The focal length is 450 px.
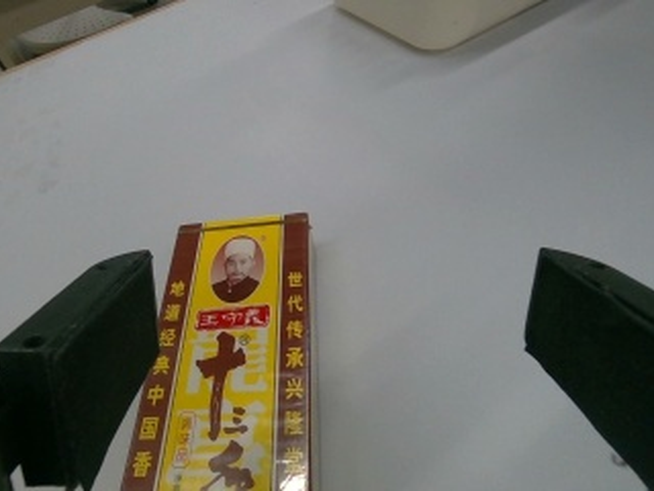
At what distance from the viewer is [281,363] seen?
0.15 meters

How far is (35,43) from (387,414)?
1947 mm

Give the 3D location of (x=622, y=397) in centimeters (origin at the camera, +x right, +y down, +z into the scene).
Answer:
(4.8, 2.5, 7.5)

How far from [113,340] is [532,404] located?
14.2cm

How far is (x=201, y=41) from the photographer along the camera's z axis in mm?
353

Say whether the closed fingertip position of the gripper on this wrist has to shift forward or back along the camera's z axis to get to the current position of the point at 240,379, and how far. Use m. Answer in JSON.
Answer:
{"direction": "forward", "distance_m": 0.035}

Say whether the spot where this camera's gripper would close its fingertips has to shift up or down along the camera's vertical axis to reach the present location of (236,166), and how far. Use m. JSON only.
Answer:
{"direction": "up", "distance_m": 0.053}

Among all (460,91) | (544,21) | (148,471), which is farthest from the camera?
(544,21)

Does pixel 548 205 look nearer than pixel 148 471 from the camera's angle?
No

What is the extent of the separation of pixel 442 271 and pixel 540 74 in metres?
0.16

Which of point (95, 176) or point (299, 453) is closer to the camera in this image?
point (299, 453)

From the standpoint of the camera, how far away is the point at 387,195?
8.94 inches

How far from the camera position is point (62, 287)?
0.690ft

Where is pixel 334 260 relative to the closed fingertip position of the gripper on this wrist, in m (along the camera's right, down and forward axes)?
(0.002, 0.000, 0.091)

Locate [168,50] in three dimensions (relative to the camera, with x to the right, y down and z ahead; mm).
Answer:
(-129, -159, 351)

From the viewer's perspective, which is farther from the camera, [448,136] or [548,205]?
[448,136]

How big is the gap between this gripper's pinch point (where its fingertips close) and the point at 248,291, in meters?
0.07

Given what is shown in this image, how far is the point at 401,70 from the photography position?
295 millimetres

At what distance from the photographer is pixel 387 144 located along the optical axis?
0.25 m

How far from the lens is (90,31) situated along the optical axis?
1.58 m

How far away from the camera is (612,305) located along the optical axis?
0.07 meters

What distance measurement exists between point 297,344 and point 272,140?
14.8 centimetres

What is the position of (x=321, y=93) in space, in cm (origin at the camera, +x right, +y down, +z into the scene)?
(-0.4, -9.9, 28.9)

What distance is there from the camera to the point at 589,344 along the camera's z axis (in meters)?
0.08

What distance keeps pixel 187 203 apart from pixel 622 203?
21.2 centimetres

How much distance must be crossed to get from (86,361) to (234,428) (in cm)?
8.2

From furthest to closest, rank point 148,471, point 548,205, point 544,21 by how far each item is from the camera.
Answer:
1. point 544,21
2. point 548,205
3. point 148,471
